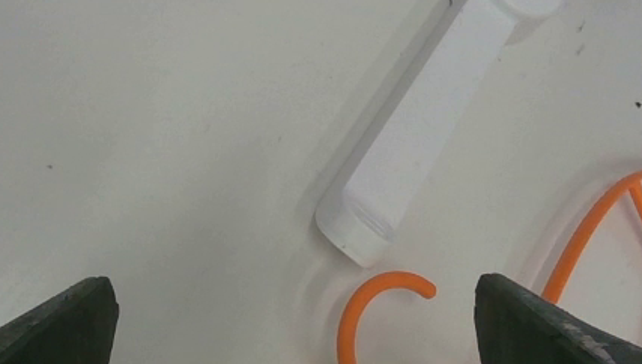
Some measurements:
[request] How far does point (176, 65) sit from point (418, 238) (millimeters)?
[reply] Roughly 130 mm
[request] For this image, is point (122, 98) less than 400 mm away from the camera? (Y/N)
[reply] Y
[request] Tell me the distance from the viewpoint to point (608, 169). I need it in millimeters.
[reply] Roughly 363 mm
[request] What's the camera's distance to point (259, 244) (millimeters)?
[reply] Roughly 260 mm
[request] What distance separates point (432, 151) from the camera (millimeters)?
[reply] Roughly 290 mm
[request] i need the depth for point (176, 65)
I need it in millimeters.
[reply] Roughly 267 mm
[request] What's the depth to point (80, 211) (millimeters)?
[reply] Roughly 233 mm
